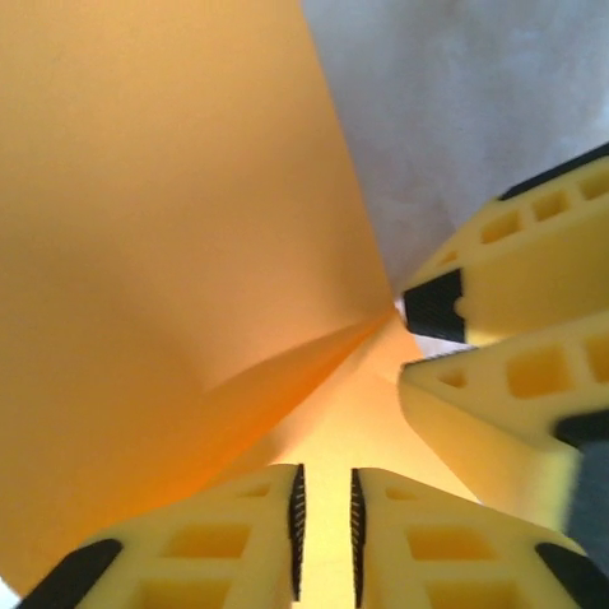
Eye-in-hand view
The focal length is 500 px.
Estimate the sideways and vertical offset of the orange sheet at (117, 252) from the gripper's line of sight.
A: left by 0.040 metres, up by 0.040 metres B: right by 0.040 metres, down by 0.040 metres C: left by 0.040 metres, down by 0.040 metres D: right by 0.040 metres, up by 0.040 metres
A
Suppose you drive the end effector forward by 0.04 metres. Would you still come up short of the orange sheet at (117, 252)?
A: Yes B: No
B
